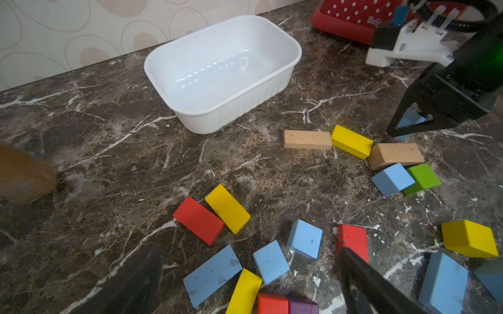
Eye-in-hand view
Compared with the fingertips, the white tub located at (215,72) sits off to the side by 3 in to the left.
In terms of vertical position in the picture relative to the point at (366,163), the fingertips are further down.
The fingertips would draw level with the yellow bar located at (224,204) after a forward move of 5 in.
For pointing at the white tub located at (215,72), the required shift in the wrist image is up.
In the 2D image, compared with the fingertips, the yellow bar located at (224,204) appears higher.
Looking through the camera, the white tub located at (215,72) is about 14 in away.
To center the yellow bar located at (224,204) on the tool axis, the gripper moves 1 in to the left and 3 in down.
